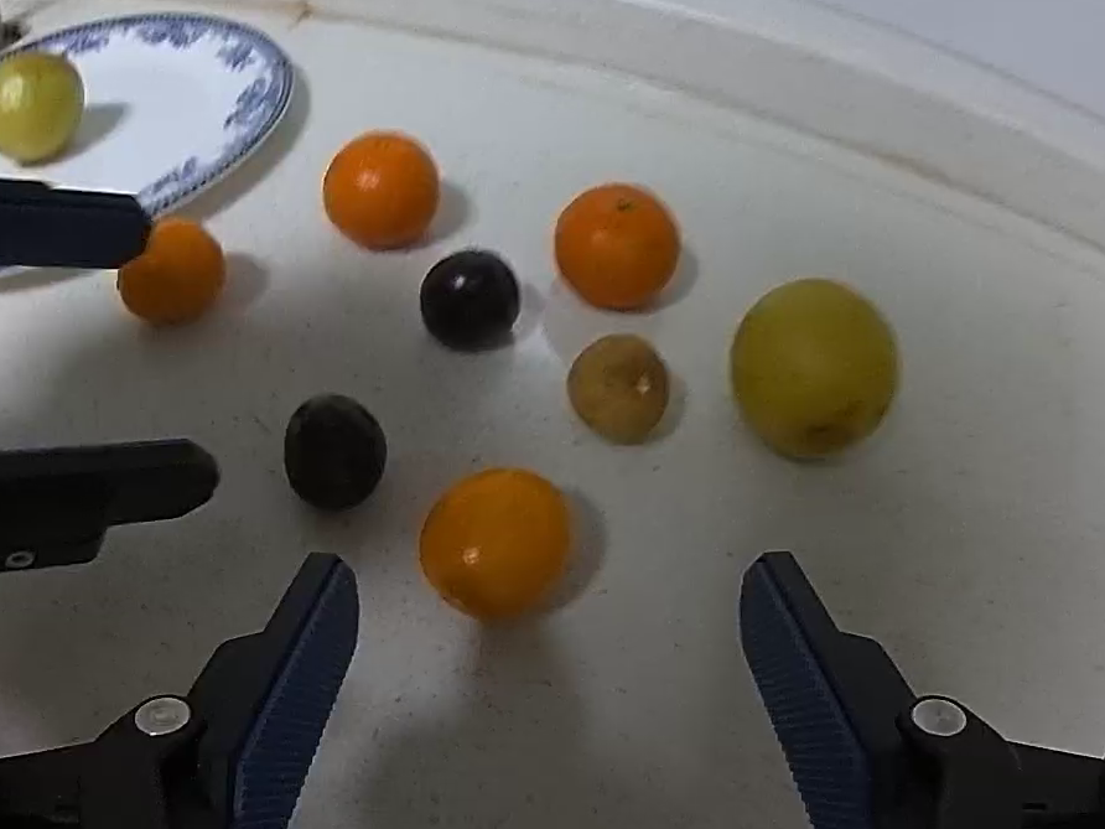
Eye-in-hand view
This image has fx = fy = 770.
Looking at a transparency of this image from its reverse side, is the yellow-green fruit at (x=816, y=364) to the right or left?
left

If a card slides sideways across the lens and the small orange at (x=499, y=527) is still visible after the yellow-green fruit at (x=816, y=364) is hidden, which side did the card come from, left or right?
right

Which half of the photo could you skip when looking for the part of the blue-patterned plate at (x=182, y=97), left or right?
right

